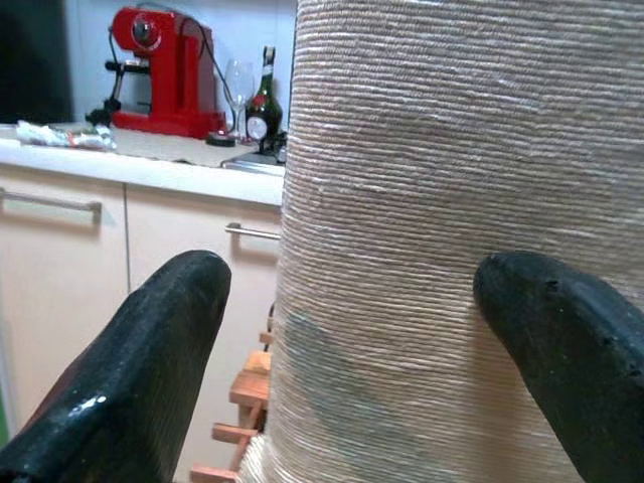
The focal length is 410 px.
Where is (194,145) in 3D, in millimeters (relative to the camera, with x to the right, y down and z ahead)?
(-267, -191, 848)

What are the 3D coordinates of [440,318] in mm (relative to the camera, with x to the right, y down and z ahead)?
(32, 22, 110)

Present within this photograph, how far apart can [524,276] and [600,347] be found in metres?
0.02

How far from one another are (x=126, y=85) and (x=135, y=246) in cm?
46.8

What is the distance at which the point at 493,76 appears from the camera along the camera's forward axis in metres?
0.09

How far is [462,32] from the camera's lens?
8.9 cm

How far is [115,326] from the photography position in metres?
0.07

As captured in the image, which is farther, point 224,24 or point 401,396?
point 224,24

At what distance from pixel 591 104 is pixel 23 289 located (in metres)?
0.96

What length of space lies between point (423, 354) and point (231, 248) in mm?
611

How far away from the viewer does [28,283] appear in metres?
0.79

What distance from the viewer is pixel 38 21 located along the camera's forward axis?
3.105ft

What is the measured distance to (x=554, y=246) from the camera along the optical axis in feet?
0.32

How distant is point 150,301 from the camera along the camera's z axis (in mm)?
72

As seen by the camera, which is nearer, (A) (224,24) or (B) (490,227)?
(B) (490,227)

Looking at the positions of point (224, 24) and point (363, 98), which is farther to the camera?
point (224, 24)

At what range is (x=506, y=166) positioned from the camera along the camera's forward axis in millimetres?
94
